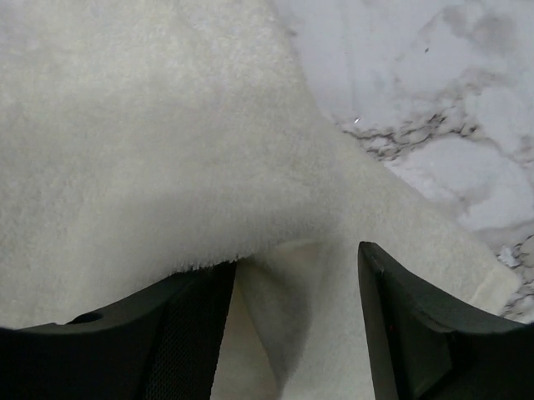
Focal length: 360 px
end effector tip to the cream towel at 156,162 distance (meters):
0.07
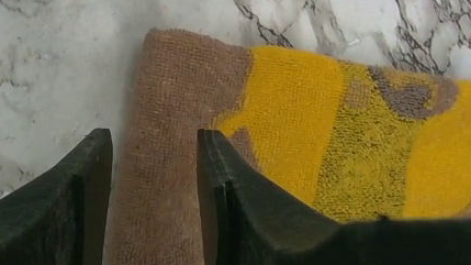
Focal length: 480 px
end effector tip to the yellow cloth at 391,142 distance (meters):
0.11
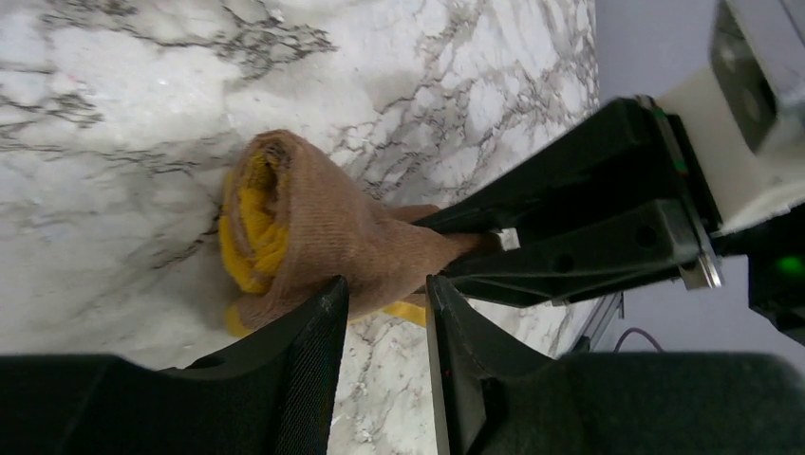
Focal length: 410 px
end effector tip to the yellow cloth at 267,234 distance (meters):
0.05
